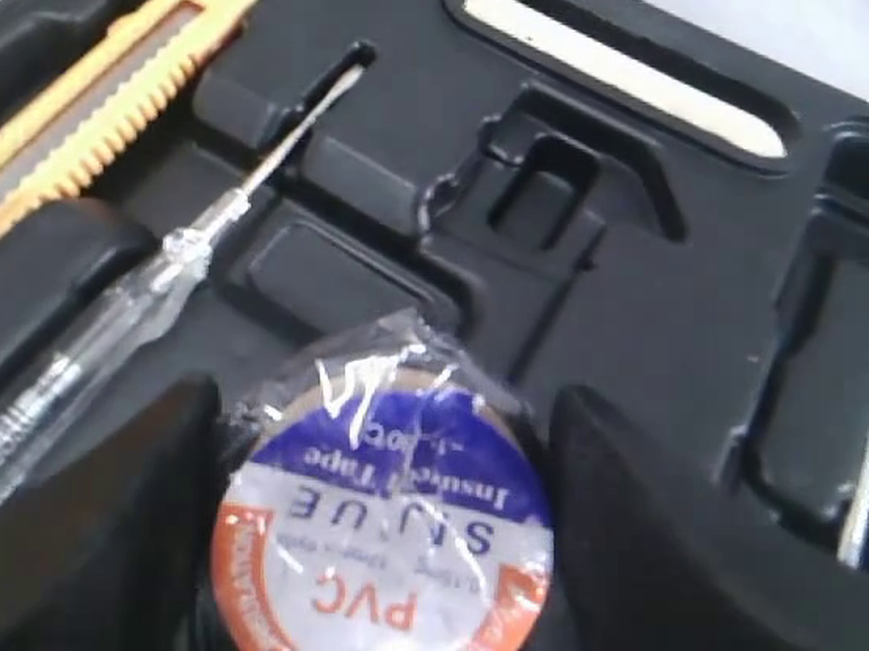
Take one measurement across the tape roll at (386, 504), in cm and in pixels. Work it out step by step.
True size ≈ 4.3 cm
Edges: (229, 479), (540, 479)
Size in pixels = 540 − 229 = 311 px
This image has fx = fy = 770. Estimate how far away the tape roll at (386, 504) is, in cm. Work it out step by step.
Distance = focal length × true size / size in pixels = 770 × 4.3 / 311 = 10.6 cm
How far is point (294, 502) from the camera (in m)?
0.104
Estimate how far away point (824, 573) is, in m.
0.069
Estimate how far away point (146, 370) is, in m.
0.151
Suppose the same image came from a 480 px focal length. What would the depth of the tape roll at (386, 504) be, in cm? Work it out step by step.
Distance = focal length × true size / size in pixels = 480 × 4.3 / 311 = 6.6 cm
